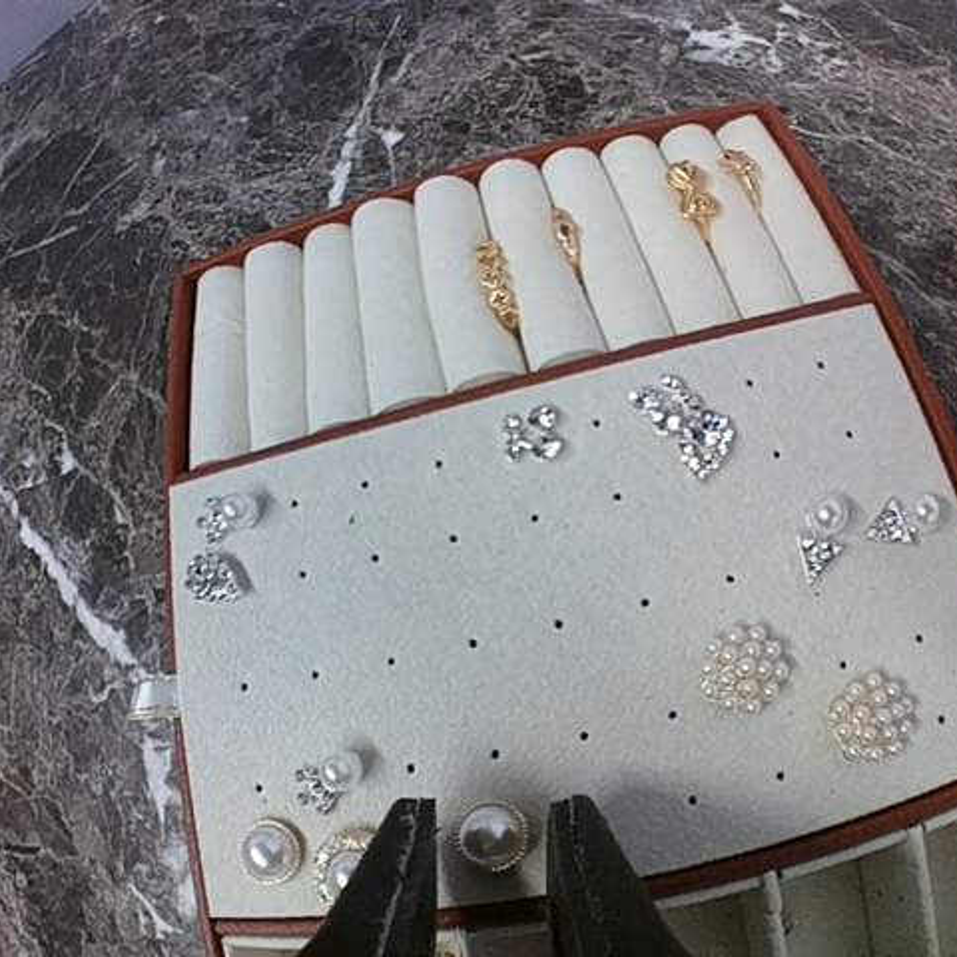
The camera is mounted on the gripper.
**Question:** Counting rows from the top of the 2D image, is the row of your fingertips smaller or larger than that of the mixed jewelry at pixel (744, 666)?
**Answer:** The row number is larger for the fingertips.

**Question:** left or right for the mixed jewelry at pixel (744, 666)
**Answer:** My answer: right.

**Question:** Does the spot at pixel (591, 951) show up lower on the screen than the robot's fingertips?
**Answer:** Yes.

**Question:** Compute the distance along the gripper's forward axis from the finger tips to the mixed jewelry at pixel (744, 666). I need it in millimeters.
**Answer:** Approximately 12 mm.

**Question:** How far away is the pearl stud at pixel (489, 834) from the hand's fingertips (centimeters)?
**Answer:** The pearl stud at pixel (489, 834) is 0.7 cm away.

